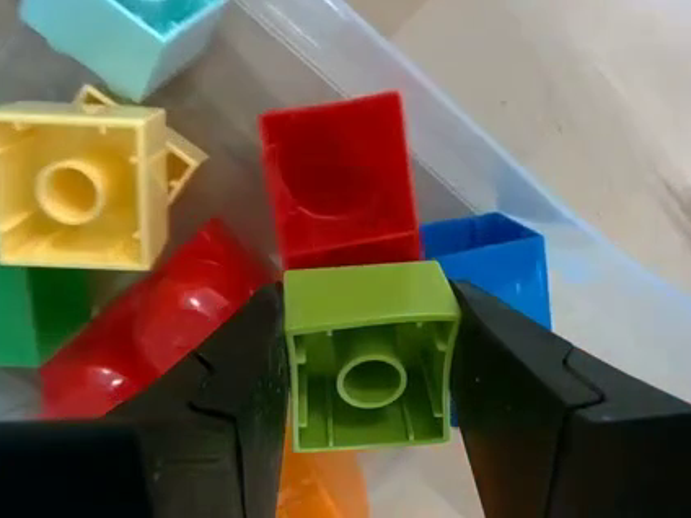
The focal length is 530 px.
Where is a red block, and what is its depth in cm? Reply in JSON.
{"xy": [336, 162], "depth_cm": 11.7}
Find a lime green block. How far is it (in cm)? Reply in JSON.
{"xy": [372, 316], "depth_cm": 8.9}
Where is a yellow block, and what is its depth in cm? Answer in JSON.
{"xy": [72, 160], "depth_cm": 10.6}
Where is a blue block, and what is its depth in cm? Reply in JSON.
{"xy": [123, 7], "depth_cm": 11.0}
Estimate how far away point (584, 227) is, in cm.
16.8
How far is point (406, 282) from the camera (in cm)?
9.6
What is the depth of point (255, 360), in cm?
7.1
